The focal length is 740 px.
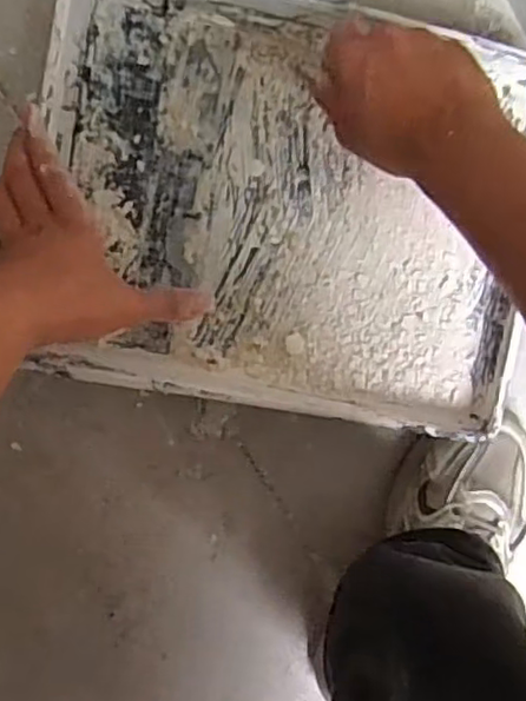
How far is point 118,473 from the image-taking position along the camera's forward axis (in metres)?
0.601

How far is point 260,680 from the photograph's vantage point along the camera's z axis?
0.649 m

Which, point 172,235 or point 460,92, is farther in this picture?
point 172,235

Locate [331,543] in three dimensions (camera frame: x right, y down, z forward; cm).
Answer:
(5.8, 16.3, 62.3)

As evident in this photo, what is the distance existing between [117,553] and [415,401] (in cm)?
27.2

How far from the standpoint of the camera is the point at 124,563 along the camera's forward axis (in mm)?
613

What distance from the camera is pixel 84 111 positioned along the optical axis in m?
0.550

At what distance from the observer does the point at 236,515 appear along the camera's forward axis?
61.4cm

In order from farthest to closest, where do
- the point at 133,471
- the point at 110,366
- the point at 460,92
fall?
the point at 133,471 → the point at 110,366 → the point at 460,92

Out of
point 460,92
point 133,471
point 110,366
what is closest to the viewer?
point 460,92

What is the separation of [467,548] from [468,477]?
55mm

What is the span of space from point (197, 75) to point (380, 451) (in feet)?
1.077

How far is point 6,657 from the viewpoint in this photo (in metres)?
0.632

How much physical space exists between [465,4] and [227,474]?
0.413 m

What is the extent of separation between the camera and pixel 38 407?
1.916 feet

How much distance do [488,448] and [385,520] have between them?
0.370ft

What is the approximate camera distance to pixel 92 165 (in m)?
0.557

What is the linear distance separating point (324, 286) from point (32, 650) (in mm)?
394

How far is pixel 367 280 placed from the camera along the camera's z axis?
0.553 meters

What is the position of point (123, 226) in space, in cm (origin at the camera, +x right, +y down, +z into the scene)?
(-10.6, -9.4, 56.6)

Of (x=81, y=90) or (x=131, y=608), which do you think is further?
(x=131, y=608)

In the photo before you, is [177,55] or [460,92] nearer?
[460,92]

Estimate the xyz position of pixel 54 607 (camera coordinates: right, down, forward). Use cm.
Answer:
(-17.3, 21.4, 62.4)
